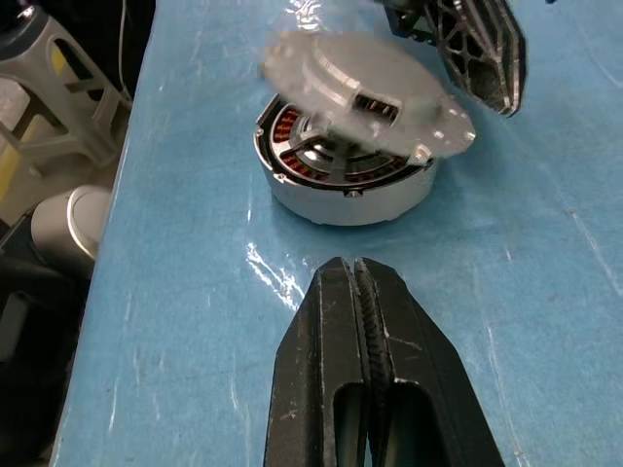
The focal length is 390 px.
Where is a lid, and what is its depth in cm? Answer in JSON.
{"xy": [373, 94], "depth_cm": 14.1}
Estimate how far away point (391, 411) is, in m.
0.061
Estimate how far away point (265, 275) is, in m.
0.189
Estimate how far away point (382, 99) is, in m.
0.142
